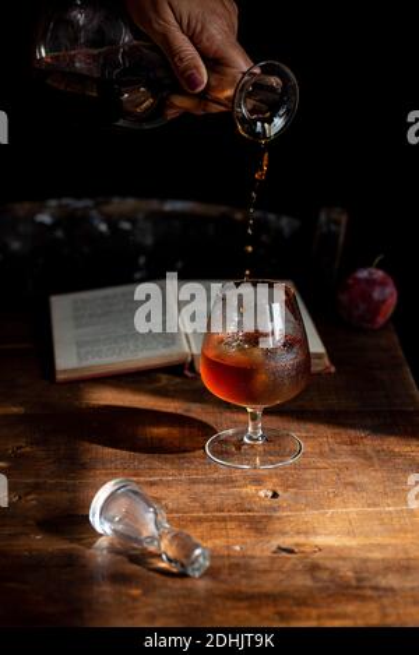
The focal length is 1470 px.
For the decanter stopper at (145,527) versus the open book, the deeper object is the open book.
Looking through the camera, the foot of glass is about 1.10 m away.
The overall length of the open book works out to 0.23 m.
